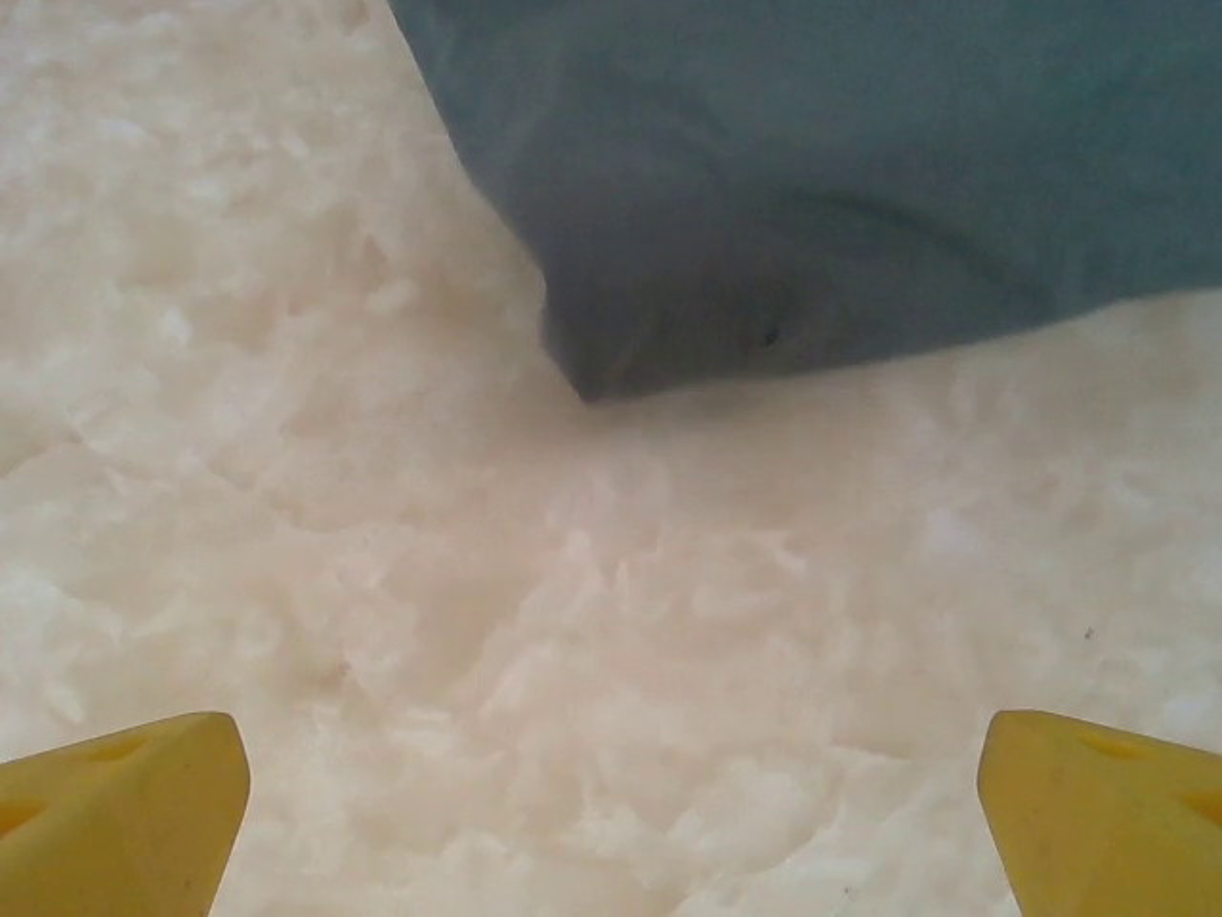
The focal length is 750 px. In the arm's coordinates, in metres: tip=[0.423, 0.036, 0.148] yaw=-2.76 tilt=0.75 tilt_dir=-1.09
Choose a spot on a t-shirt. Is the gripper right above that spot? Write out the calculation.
T-shirt: pixel (821, 170)
Where the gripper would land: (654, 719)
Offset right in the picture ≈ 0.054 m
Offset up in the picture ≈ 0.150 m
Picture right, in the arm's axes = (cos(yaw), sin(yaw)) = (cos(-2.76), sin(-2.76)) = (-0.928, -0.372)
Picture up, in the arm's axes = (-sin(yaw), cos(yaw)) = (0.372, -0.928)
Move = offset right × picture right + offset up × picture up = 0.054 × (-0.928, -0.372) + 0.150 × (0.372, -0.928) = (0.006, -0.159) m
Target = tip + move = (0.423, 0.036) + (0.006, -0.159) = (0.429, -0.123) m
Length of the move = √(0.006² + (-0.159)²) = 0.159 m
Lined up (within 0.02 m)? 0.159 ≥ 0.02, so no
